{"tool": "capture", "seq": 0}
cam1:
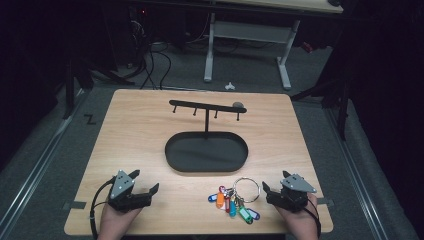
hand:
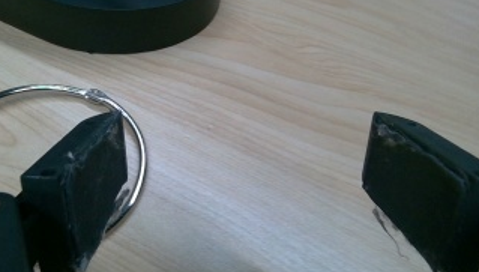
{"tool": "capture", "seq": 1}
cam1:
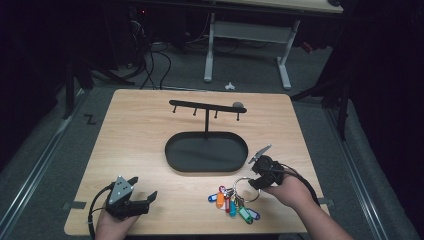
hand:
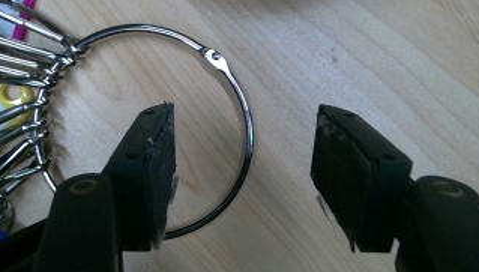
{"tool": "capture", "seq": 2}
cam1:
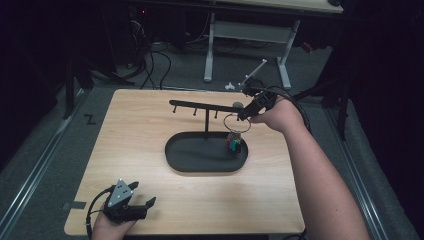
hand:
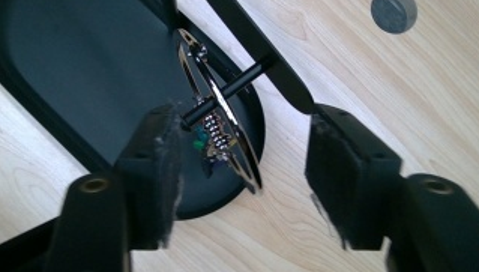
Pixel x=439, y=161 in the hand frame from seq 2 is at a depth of 33.9 cm.
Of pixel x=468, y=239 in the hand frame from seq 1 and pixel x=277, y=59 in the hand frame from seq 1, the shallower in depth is pixel x=468, y=239 in the hand frame from seq 1.
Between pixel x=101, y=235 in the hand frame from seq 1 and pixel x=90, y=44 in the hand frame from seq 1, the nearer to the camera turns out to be pixel x=101, y=235 in the hand frame from seq 1.
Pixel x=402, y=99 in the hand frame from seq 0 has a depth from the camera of 21.6 cm.
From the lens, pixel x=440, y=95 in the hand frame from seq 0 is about 22.8 cm away.
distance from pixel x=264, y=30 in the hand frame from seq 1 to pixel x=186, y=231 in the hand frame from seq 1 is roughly 9.0 cm
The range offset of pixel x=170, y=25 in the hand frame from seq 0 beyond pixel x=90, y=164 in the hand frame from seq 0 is 11.2 cm.
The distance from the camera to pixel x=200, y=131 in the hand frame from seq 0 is 16.7 cm.
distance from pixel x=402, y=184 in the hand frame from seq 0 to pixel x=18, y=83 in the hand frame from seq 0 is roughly 17.6 cm
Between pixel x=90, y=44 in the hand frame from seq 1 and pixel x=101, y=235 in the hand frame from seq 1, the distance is 9.5 cm.
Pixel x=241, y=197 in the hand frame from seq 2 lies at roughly 31.3 cm from the camera.
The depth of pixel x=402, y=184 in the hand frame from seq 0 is 8.3 cm.
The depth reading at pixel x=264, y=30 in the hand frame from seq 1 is 13.8 cm.
